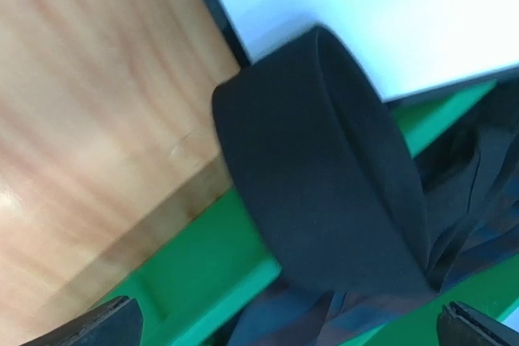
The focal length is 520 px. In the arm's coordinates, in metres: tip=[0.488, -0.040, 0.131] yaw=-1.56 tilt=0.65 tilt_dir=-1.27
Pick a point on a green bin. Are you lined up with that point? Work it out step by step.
Green bin: at (187, 280)
Going straight down, the gripper lands at: (141, 160)
Error right in the image ≈ -0.002 m
Error up in the image ≈ -0.042 m
Image right, in the arm's axes = (cos(yaw), sin(yaw)) = (cos(-1.56), sin(-1.56)) = (0.011, -1.000)
Image up, in the arm's axes = (-sin(yaw), cos(yaw)) = (1.000, 0.011)
Move = error right × image right + error up × image up = -0.002 × (0.011, -1.000) + (-0.042) × (1.000, 0.011) = (-0.042, 0.002) m
New position = tip + move = (0.488, -0.040) + (-0.042, 0.002) = (0.446, -0.038) m
Length of the move = √((-0.042)² + 0.002²) = 0.042 m
Lined up (within 0.02 m)? 0.042 ≥ 0.02, so no
